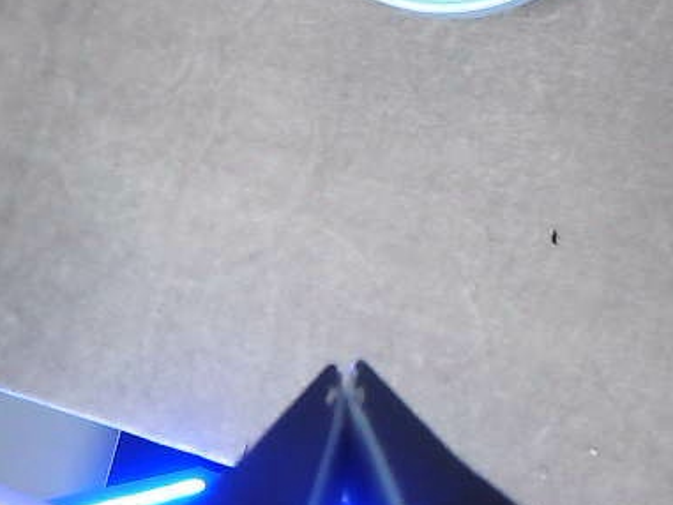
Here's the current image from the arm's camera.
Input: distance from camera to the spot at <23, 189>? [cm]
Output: Roughly 39.2 cm from the viewpoint.
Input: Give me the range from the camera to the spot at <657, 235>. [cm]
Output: About 31.7 cm from the camera.
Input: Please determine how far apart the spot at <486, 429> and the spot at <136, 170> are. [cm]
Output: Best guess: 19.8 cm.
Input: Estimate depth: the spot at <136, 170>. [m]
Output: Looks like 0.377 m.
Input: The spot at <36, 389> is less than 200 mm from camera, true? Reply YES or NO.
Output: NO
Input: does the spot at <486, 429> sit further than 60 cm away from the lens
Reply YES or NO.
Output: NO
